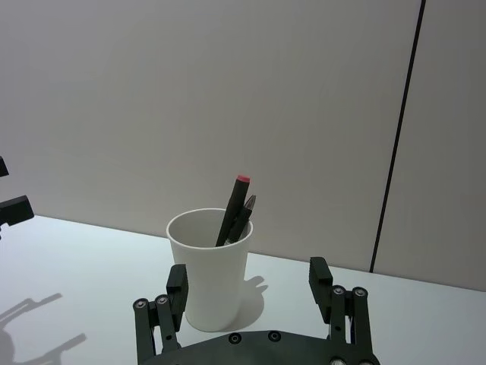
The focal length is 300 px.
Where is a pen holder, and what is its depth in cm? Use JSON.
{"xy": [215, 268], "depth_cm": 29.1}
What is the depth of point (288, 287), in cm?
38.2
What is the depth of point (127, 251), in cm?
46.0
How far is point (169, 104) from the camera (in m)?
0.43
